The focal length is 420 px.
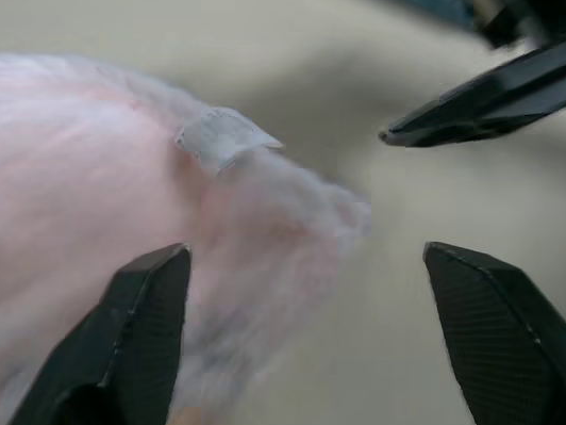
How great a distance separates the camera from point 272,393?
0.453 feet

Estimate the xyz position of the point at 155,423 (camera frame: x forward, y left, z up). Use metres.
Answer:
(0.070, 0.022, -0.036)

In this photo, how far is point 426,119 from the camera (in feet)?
0.387

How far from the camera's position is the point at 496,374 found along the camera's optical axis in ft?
0.237

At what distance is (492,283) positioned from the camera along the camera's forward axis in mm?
75

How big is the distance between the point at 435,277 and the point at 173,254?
0.061 m

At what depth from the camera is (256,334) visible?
148mm

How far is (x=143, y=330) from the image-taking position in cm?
6.7

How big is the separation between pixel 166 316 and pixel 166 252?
18mm

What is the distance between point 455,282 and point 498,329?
0.018 meters

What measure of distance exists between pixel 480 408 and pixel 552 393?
0.070 feet

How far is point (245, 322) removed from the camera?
15.0cm

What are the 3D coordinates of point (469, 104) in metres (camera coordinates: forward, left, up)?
(0.117, -0.051, 0.029)

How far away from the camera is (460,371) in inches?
3.42

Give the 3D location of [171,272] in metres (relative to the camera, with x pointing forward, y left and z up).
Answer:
(0.086, 0.023, -0.012)

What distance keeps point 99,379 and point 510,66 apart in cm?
12.7

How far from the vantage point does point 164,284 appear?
0.080 meters
